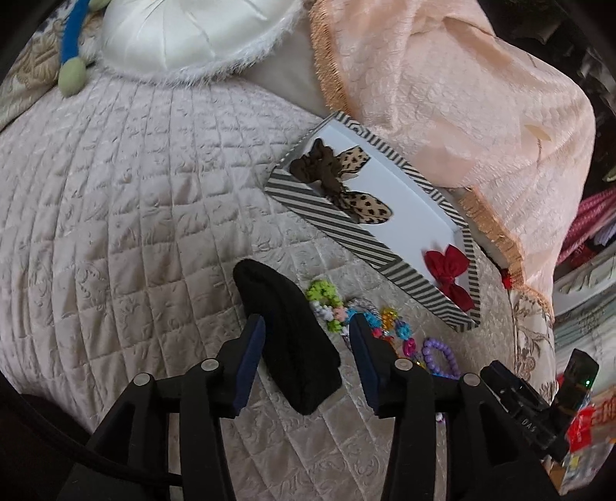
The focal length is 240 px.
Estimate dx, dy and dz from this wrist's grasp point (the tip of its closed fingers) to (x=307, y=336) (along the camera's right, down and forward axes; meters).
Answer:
(-0.001, 0.014, 0.013)

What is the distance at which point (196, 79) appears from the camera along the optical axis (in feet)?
0.817

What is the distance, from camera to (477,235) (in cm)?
47.5

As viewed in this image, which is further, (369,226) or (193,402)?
(369,226)

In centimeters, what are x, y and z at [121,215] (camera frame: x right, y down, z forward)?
(-15.5, -3.6, 14.9)

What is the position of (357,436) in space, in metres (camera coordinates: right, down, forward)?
(0.041, 0.149, 0.155)

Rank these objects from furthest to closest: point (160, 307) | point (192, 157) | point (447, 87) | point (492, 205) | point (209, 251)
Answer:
point (492, 205) → point (447, 87) → point (192, 157) → point (209, 251) → point (160, 307)

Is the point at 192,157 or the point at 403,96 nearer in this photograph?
the point at 192,157

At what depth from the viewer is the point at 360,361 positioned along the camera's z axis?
0.093 meters

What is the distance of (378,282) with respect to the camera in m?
0.250

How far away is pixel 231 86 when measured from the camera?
0.309 m

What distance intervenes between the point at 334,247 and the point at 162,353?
184mm

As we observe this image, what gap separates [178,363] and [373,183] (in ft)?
1.074

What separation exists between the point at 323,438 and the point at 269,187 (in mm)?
227

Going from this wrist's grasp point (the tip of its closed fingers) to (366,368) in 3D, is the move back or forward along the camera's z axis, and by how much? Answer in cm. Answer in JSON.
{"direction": "back", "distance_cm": 4.6}

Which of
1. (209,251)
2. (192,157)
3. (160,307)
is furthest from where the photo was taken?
(192,157)

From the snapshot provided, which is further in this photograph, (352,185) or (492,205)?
(492,205)

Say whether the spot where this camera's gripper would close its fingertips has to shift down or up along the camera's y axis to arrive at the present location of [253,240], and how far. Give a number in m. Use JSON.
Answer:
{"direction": "up", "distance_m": 0.050}

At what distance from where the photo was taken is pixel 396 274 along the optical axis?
0.800ft

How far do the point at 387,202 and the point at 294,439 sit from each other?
314 millimetres

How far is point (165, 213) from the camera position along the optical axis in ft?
0.563

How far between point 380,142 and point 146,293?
1.265ft

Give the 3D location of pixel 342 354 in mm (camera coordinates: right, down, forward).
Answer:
(29, 82, 189)

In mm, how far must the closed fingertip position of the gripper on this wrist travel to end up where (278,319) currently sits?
19

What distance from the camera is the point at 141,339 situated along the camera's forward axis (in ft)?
0.403

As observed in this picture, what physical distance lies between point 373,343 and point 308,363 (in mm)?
64

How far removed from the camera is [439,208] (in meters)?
0.391
